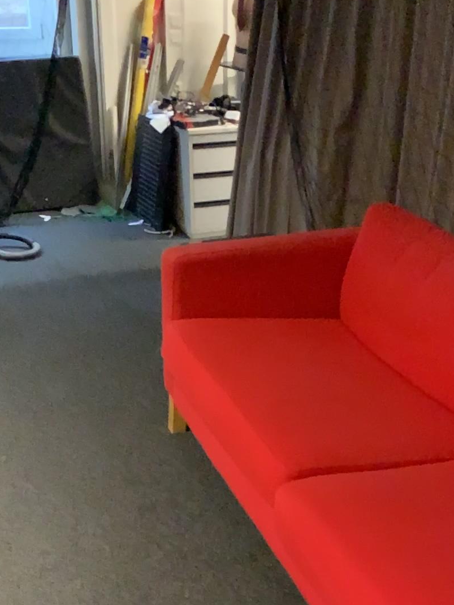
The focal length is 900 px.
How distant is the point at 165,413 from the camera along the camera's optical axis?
3078 mm

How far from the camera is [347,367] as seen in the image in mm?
2543

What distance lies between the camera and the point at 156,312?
384 centimetres

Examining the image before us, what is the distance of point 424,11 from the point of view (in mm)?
3149

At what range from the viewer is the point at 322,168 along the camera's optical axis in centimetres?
368

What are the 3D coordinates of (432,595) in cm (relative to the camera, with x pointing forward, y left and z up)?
(157, -37, -53)

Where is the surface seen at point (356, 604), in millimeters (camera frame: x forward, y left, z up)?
(1598, -235, -549)

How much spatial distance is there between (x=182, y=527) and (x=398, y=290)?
0.92 meters

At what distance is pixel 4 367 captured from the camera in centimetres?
346

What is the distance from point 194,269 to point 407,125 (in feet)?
3.63

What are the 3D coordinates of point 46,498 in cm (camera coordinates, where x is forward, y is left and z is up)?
(261, 53, -57)

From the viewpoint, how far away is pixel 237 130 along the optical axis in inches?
167

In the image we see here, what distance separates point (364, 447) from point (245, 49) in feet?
8.35

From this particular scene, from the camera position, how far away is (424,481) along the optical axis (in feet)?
6.47

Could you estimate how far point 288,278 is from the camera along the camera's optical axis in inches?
114
